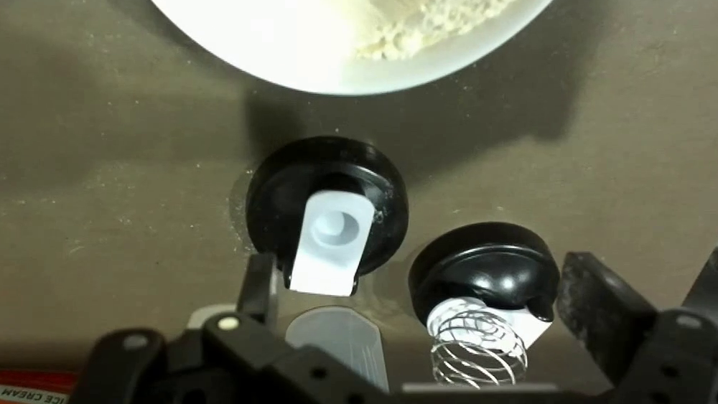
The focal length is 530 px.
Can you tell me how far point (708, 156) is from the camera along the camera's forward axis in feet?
1.039

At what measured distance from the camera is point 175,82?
26.6 centimetres

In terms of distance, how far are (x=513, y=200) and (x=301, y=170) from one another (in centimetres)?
13.5

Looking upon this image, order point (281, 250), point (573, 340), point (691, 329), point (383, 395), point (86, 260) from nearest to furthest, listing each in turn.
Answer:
point (383, 395)
point (691, 329)
point (281, 250)
point (86, 260)
point (573, 340)

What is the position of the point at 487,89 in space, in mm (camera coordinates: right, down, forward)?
(66, -58, 281)

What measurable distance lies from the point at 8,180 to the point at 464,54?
0.264 m

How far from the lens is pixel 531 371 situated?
17.44 inches

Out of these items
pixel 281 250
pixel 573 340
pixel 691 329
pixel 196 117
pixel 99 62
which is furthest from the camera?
pixel 573 340

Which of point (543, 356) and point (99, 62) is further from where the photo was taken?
point (543, 356)

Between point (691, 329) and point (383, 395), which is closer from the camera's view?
point (383, 395)

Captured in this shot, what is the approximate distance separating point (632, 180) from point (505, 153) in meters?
0.081

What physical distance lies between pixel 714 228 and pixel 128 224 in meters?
0.372

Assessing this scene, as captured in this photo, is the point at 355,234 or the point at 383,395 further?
the point at 355,234

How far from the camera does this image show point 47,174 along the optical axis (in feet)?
0.962

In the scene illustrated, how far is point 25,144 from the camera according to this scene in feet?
0.921

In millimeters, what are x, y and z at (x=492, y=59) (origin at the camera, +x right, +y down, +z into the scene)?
(66, -71, 271)

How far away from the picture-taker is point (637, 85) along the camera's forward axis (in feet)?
0.936

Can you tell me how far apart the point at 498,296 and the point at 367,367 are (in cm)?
9.8

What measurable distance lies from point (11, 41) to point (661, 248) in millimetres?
400

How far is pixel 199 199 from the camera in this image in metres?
0.312

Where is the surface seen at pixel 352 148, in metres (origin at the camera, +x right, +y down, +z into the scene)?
(-0.004, -0.029, 0.289)

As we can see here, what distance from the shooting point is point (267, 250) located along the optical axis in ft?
1.015

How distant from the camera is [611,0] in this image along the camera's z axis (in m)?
0.257
